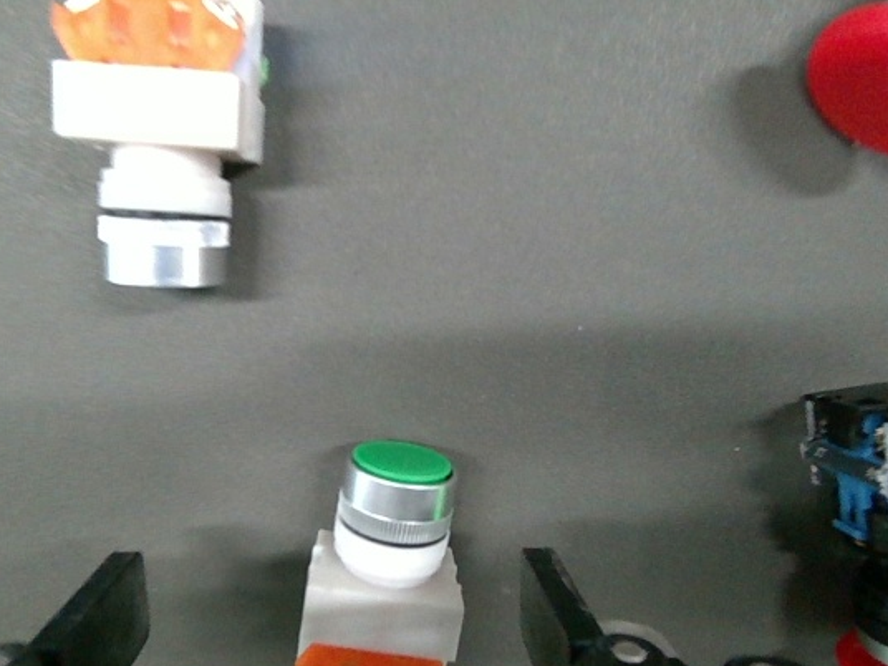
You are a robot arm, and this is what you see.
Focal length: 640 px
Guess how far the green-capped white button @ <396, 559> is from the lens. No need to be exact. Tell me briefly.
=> The green-capped white button @ <396, 559> has a depth from the camera of 6 inches.
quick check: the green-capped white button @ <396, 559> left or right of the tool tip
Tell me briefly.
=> Relative to the end effector, the green-capped white button @ <396, 559> falls on the right.
